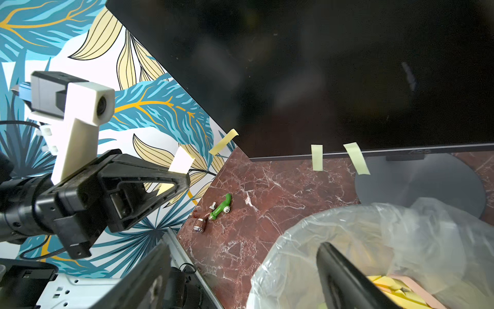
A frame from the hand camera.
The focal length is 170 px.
Compared with the jaws, the pale green sticky note at (x=316, y=148) is off to the right.
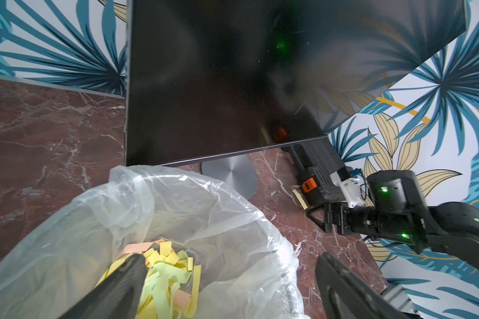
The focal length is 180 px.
Compared with the jaws, the pale yellow sticky note at (x=192, y=307) is off to the left.
